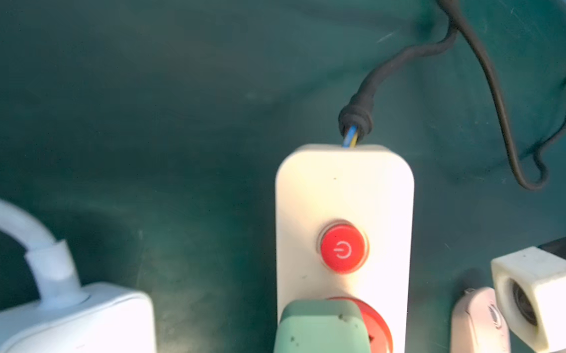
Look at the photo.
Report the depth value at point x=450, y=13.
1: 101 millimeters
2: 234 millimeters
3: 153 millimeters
2: 234 millimeters
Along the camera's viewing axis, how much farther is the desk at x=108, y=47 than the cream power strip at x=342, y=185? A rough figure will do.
27 millimeters.
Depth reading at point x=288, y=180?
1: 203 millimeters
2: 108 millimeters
2: 108 millimeters
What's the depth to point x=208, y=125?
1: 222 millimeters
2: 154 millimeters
2: 154 millimeters
